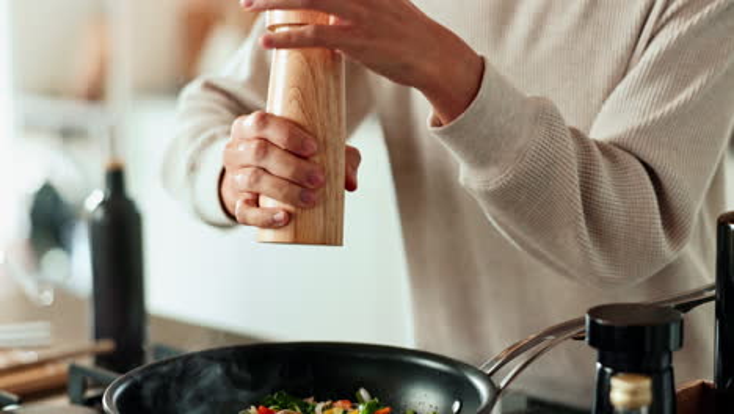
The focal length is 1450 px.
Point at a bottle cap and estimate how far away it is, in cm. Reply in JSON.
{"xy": [634, 328], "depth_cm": 90.3}
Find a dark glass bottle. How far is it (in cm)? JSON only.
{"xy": [118, 275], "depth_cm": 164.0}
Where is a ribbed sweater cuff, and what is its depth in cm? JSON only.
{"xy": [490, 130], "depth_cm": 116.8}
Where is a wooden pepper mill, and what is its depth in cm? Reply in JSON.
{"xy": [320, 118], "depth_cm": 111.1}
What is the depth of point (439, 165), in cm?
154.7
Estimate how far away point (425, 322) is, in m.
1.60
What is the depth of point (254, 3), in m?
1.08
